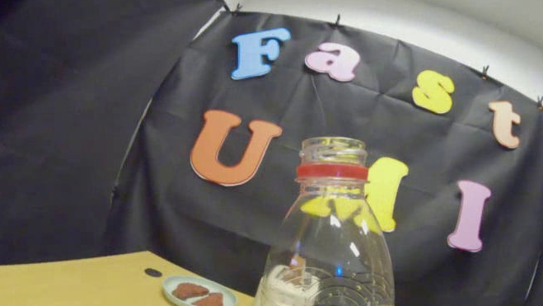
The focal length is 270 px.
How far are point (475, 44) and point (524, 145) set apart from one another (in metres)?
0.95

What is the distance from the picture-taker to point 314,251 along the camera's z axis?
96 millimetres

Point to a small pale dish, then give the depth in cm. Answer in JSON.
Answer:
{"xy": [198, 294], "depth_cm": 56.9}

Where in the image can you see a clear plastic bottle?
[327, 298]

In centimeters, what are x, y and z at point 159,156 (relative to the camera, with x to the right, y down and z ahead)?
(-44.3, -0.5, 100.7)

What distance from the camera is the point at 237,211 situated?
88.9cm

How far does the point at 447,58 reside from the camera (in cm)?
110.2

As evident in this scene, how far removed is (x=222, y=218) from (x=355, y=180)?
0.84 m

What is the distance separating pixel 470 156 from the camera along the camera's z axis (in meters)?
0.87

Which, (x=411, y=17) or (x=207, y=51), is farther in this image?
(x=411, y=17)

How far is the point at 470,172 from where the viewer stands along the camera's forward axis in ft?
2.77

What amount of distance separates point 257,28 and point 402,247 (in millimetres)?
1333

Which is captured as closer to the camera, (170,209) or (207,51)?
(170,209)

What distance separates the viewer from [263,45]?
1218 mm

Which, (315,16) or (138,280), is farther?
(315,16)

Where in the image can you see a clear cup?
(283,288)

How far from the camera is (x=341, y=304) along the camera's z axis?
0.272 feet

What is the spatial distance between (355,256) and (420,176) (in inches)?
36.32

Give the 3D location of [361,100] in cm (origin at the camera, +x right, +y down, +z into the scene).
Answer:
(34.3, -25.3, 102.4)

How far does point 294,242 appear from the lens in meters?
0.10
